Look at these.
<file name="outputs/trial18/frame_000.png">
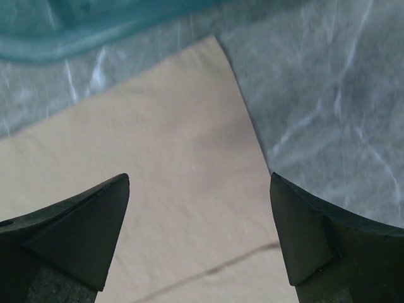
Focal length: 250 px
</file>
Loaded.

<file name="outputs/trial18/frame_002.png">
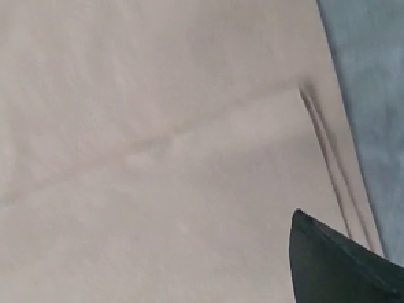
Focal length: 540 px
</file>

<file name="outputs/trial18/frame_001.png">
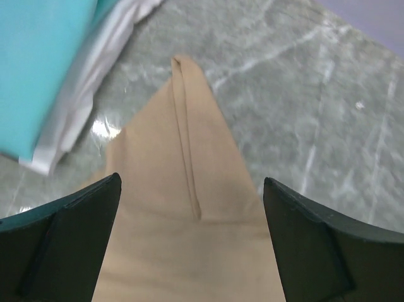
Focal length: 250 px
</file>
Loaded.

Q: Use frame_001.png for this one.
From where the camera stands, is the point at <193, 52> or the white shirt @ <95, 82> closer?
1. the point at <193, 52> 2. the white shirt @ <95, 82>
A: 2.
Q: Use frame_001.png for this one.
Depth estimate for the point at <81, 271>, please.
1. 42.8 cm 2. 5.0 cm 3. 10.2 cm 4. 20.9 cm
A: 3.
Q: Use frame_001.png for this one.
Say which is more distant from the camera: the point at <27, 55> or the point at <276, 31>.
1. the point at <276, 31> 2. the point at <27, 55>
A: 1.
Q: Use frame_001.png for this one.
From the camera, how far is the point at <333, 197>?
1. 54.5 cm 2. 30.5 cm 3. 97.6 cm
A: 2.
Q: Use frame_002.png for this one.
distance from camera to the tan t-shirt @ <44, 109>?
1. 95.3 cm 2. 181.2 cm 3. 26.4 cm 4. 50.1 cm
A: 3.
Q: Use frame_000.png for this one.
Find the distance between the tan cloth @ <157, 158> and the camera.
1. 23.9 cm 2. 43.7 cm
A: 1.
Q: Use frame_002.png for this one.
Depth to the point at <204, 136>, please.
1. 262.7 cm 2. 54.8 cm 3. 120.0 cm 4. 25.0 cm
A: 4.
